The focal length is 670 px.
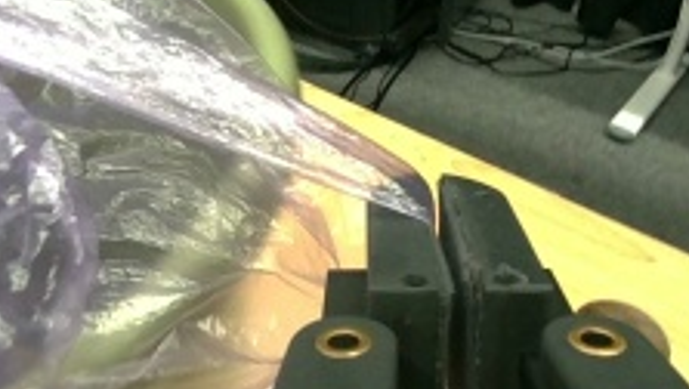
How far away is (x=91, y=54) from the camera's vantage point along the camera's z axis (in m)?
0.151

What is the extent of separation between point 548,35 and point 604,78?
24.4 cm

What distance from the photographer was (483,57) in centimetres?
184.3

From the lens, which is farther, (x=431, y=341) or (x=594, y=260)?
(x=594, y=260)

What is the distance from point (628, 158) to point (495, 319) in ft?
5.198

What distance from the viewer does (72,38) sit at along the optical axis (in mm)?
155

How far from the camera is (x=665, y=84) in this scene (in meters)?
1.703

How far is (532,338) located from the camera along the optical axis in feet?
0.250

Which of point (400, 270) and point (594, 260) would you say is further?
point (594, 260)

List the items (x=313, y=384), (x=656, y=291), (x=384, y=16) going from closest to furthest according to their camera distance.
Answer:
(x=313, y=384) → (x=656, y=291) → (x=384, y=16)

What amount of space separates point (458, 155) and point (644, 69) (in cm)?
161.3

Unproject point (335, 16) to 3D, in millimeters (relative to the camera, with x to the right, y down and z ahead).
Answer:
(-22, -437, 1644)

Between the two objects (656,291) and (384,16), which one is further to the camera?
(384,16)

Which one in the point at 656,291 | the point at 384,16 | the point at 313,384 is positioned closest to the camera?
the point at 313,384

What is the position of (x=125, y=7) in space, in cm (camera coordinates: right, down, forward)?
(-5.4, -4.6, 16.6)

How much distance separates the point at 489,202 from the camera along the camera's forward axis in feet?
0.327

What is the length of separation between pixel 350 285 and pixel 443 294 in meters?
0.015

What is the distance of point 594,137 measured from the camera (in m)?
1.581

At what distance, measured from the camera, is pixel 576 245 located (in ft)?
1.273

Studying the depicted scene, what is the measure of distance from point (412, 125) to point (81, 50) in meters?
1.464

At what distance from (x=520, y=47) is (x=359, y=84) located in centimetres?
50.8

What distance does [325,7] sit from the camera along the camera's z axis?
1631mm

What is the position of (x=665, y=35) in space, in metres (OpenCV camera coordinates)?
(0.901, -0.446, 1.832)
